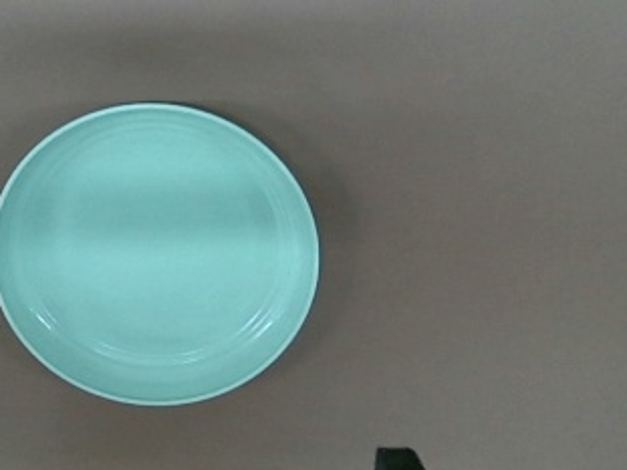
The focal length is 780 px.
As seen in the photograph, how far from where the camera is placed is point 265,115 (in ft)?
1.52

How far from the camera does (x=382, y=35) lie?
45.5cm

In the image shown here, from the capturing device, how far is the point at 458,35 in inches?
18.15

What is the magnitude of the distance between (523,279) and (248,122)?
0.20 metres

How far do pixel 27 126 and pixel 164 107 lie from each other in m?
0.09

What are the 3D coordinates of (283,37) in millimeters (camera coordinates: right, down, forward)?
(-18, -114, 448)

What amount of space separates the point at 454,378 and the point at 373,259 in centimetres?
10.6

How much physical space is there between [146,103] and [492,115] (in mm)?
207

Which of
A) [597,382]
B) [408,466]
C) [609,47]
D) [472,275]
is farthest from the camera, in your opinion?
[597,382]

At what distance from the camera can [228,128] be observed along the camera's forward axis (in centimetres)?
43.9

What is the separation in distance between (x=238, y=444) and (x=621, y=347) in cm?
26.3

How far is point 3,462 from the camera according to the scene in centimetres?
53.3

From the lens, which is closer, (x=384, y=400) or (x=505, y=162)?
(x=505, y=162)

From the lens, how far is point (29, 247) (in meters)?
0.46

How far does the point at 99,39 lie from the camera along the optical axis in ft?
1.42

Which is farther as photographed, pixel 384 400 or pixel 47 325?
pixel 384 400

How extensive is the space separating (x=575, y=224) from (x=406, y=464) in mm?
401

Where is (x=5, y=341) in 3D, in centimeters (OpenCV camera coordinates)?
(-20.3, 7.1, 49.8)

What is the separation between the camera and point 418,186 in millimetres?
494

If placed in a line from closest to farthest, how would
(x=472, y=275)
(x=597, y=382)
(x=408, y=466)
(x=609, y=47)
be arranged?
(x=408, y=466) < (x=609, y=47) < (x=472, y=275) < (x=597, y=382)

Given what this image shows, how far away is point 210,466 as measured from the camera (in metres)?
0.55

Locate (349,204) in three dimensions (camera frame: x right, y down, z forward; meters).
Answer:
(0.021, -0.019, 0.492)

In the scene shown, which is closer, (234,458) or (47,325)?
(47,325)
